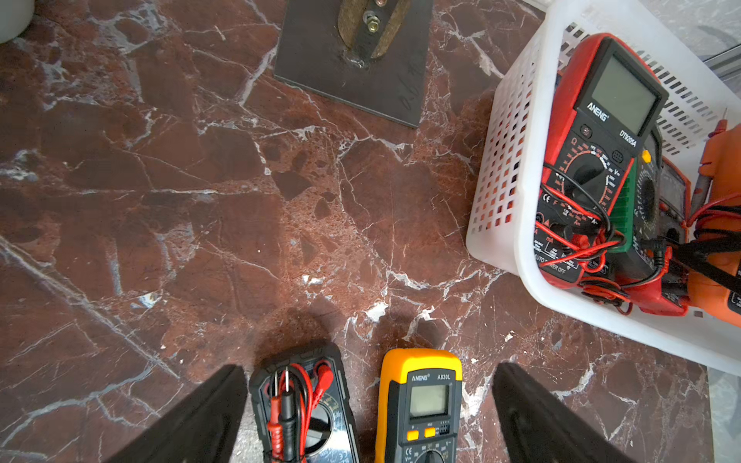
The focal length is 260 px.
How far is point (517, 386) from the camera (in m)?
0.080
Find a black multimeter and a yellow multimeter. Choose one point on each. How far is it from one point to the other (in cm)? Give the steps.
Black multimeter: at (335, 442), depth ~ 18.9 cm
Yellow multimeter: at (420, 401), depth ~ 20.8 cm
Offset in the image plane ~ 6.8 cm
Depth offset = 20.8 - 18.9 = 1.9 cm
Distance = sqrt(offset in the image plane**2 + depth offset**2) = sqrt(6.8**2 + 1.9**2) = 7.1 cm
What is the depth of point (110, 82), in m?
0.186
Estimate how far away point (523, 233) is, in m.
0.164
